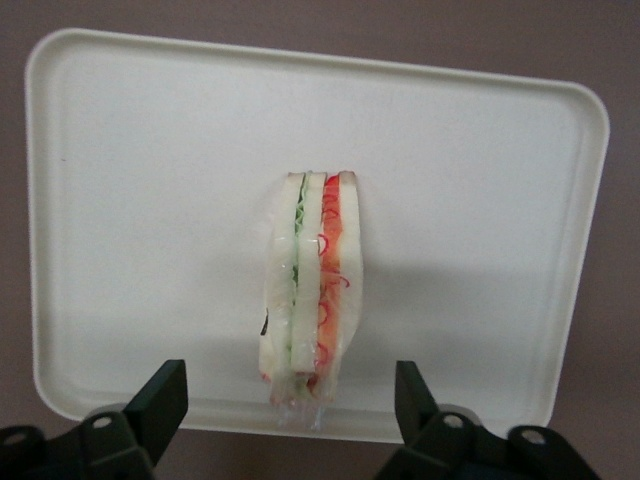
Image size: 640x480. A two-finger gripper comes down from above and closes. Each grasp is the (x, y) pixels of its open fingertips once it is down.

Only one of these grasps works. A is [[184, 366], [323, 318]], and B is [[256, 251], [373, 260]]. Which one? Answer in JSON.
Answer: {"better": "B", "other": "finger_hits_object"}

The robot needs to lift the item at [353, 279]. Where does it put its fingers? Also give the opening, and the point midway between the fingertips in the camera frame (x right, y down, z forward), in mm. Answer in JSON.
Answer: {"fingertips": [[248, 271], [377, 284]], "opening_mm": 74, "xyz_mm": [-5, 19, 224]}

